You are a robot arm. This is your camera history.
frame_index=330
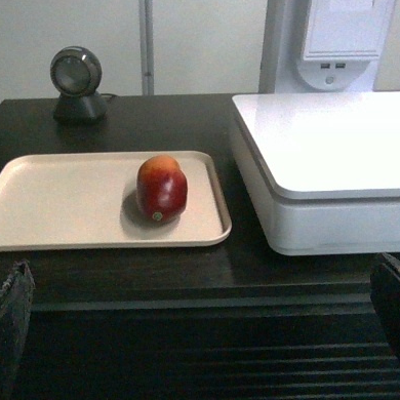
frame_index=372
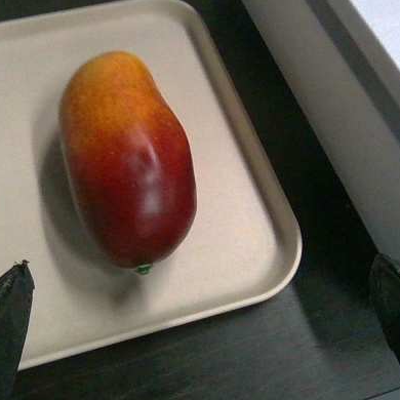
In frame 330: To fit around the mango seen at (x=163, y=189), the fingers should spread 5.7 centimetres.
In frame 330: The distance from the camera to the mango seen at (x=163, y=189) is 45.5 centimetres.
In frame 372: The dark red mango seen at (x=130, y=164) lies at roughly 17.8 centimetres from the camera.
